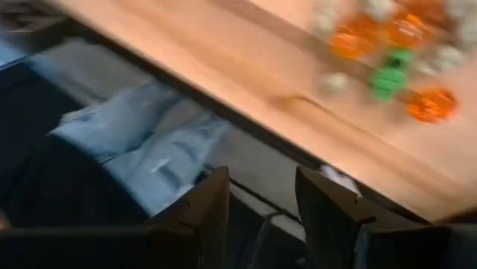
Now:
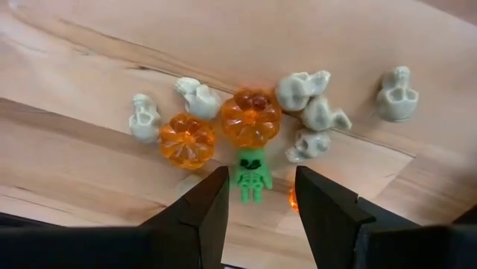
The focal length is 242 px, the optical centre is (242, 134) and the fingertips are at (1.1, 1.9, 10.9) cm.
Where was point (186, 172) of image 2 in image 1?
[336, 69]
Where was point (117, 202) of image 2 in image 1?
[270, 87]
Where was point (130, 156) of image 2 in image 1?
[297, 49]
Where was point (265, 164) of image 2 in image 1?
[405, 66]
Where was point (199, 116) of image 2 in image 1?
[373, 16]
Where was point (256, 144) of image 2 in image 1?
[407, 46]
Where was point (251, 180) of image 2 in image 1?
[390, 79]
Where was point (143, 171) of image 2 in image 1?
[300, 64]
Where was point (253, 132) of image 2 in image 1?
[409, 36]
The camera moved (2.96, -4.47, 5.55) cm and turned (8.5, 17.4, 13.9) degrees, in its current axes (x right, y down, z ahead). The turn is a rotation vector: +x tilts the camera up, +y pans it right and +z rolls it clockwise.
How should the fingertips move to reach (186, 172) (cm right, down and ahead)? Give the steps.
Same point in image 1: (336, 69)
Lens distortion: small
With the camera's turn undone = (336, 69) rotated by (-8.5, -17.4, -13.9) degrees = (245, 99)
Parallax in y = 99 - 172 = -73 px
Pixels from centre = 99 - 134 = -35 px
Depth = (focal length × move down - pixels from centre × move ahead) / parallax = (242 × (-4.47) - (-35) × 5.55) / (-73) = (-1081.74 - (-194.25)) / (-73) = -887.49 / (-73) = 12.2 cm
Right of the camera = (x - centre x) × depth / focal length = (186 - 242) × 12.2 / 242 = -2.8 cm
Down from the camera = (y - centre y) × depth / focal length = (172 - 134) × 12.2 / 242 = 1.9 cm
From the fingertips = (right, down, depth) - fingertips = (-2.8, 1.9, 12.2) - (1.1, 1.9, 10.9) = (-3.9, 0.0, 1.3) cm
Between the fingers? maybe
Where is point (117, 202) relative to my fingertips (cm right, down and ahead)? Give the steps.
Same point in image 1: (270, 87)
Lens distortion: small
With the camera's turn undone = (270, 87) rotated by (-8.5, -17.4, -13.9) degrees = (189, 127)
Parallax in y = 127 - 202 = -75 px
Pixels from centre = 127 - 134 = -7 px
Depth = (focal length × move down - pixels from centre × move ahead) / parallax = (242 × (-4.47) - (-7) × 5.55) / (-75) = (-1081.74 - (-38.85)) / (-75) = -1042.89 / (-75) = 13.9 cm
Right of the camera = (x - centre x) × depth / focal length = (117 - 242) × 13.9 / 242 = -7.2 cm
Down from the camera = (y - centre y) × depth / focal length = (202 - 134) × 13.9 / 242 = 3.9 cm
From the fingertips = (right, down, depth) - fingertips = (-7.2, 3.9, 13.9) - (1.1, 1.9, 10.9) = (-8.3, 2.0, 3.0) cm
Between the fingers? no
